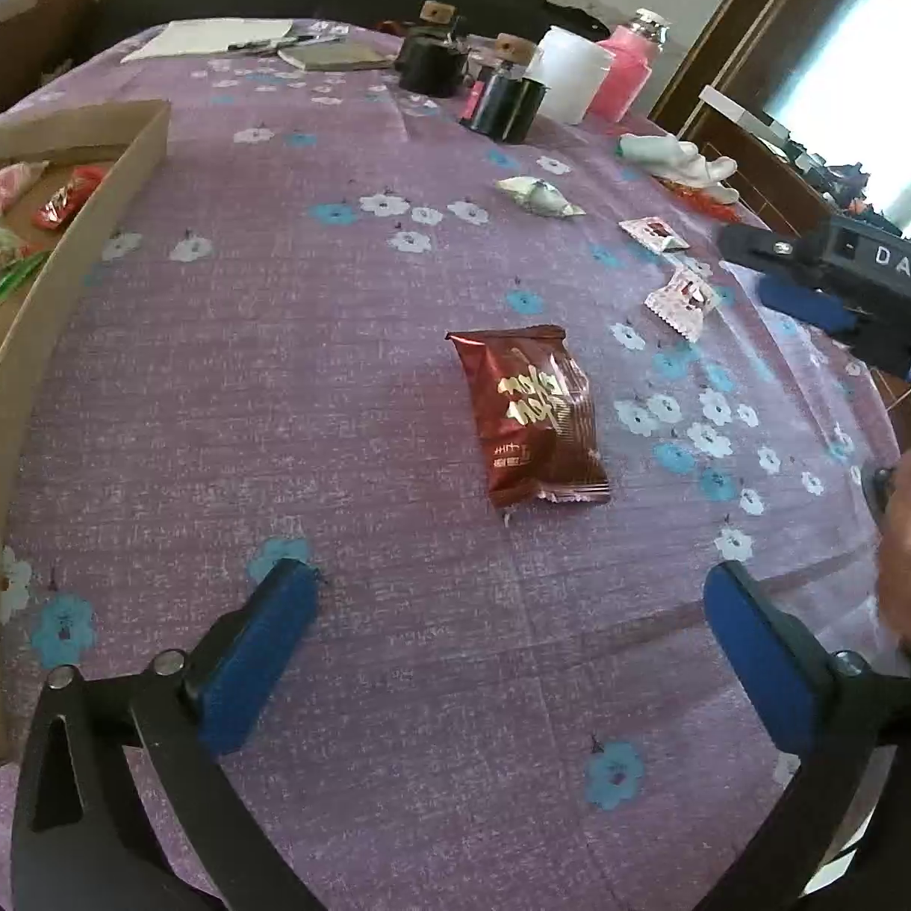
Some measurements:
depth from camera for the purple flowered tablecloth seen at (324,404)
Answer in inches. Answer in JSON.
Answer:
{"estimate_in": 5.5}
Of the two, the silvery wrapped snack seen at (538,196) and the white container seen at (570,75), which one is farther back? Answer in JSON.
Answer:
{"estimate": "white container"}
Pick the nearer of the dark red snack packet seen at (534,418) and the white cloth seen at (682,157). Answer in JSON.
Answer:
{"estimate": "dark red snack packet"}
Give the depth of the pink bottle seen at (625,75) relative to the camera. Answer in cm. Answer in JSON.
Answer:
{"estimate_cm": 45.1}
